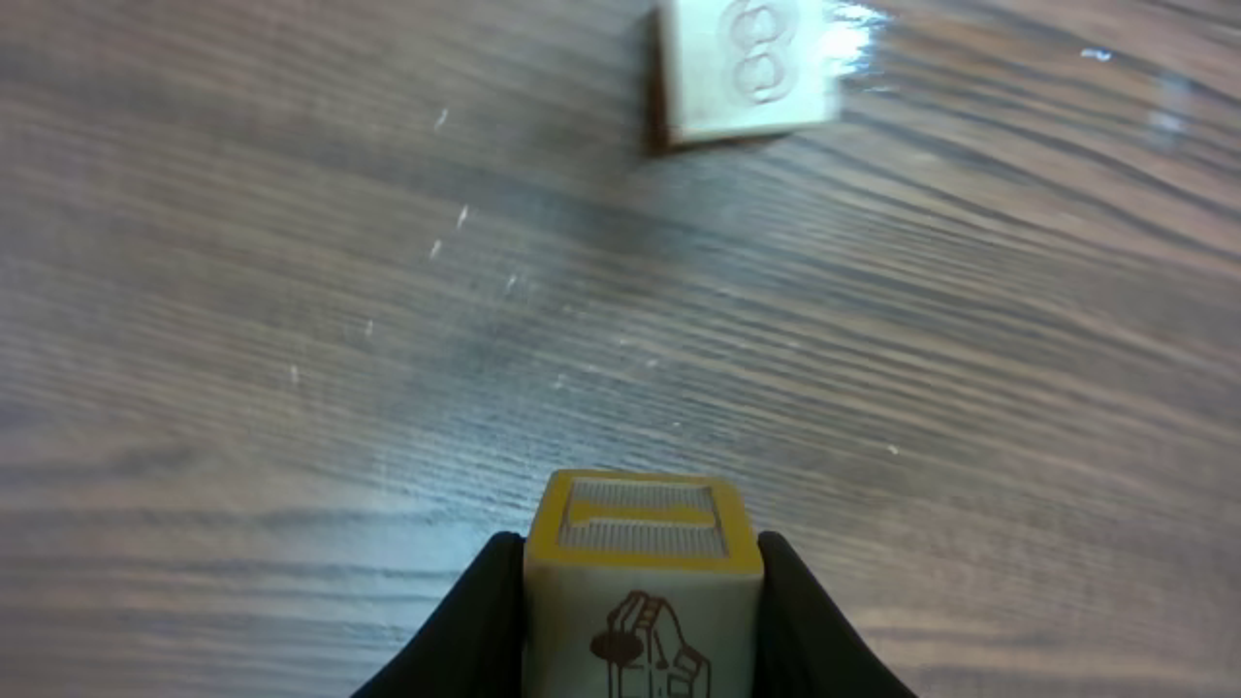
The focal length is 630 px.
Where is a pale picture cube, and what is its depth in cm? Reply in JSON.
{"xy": [644, 561], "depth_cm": 7.7}
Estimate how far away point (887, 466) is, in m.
0.173
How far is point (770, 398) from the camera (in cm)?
16.7
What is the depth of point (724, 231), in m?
0.155
